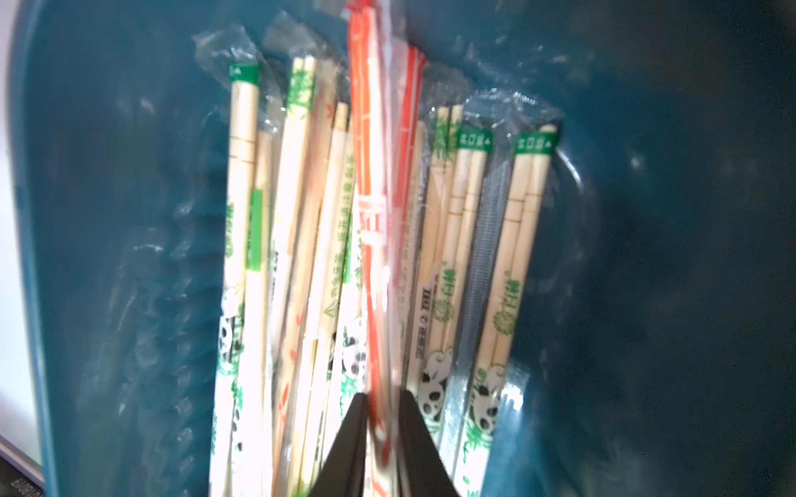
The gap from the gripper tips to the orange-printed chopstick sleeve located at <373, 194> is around 3 inches.
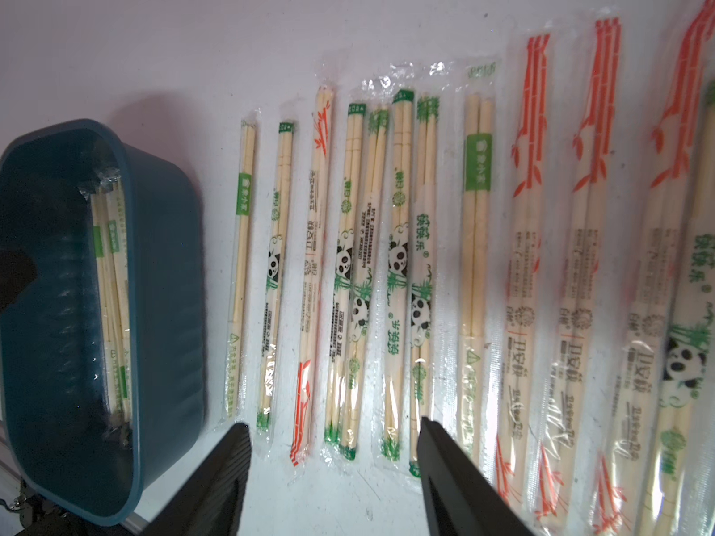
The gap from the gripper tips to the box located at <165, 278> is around 6 inches.
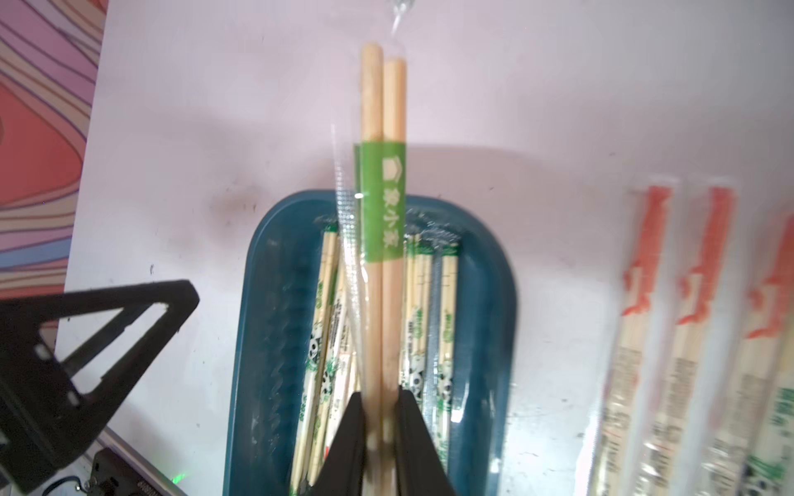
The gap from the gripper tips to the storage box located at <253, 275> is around 5 inches.
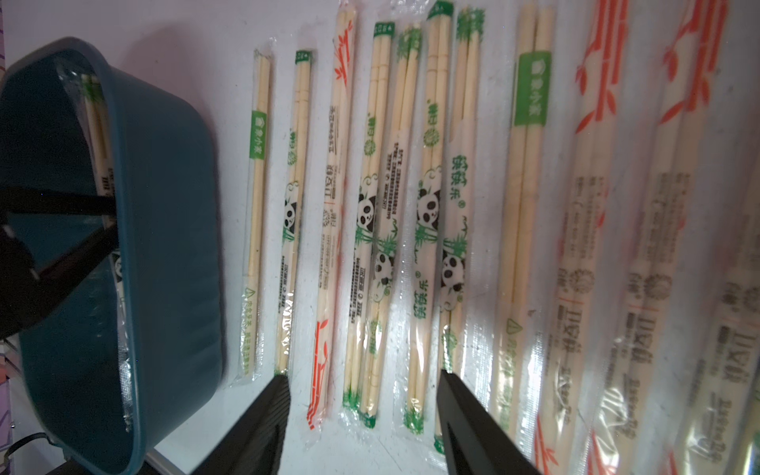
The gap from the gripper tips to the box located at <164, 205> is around 6 inches.
